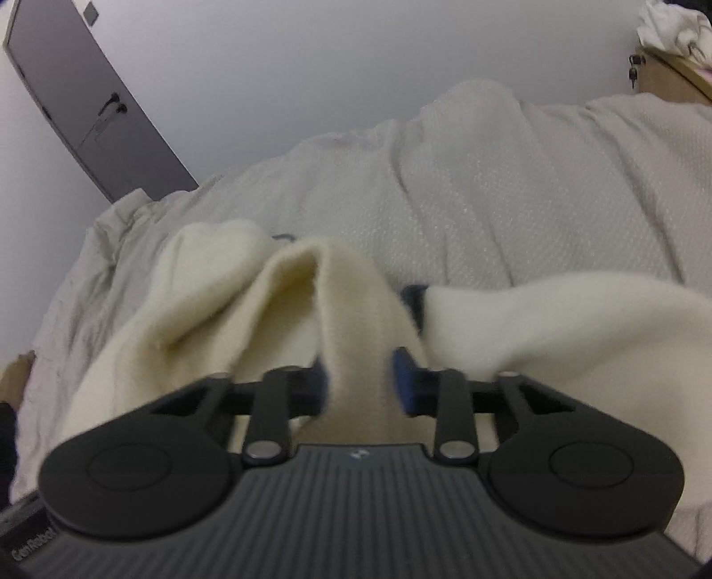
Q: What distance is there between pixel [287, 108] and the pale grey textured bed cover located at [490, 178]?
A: 33.1 inches
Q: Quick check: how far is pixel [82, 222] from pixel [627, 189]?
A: 89.8 inches
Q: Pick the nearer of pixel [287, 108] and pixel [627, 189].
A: Pixel [627, 189]
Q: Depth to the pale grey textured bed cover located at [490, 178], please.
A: 9.9 inches
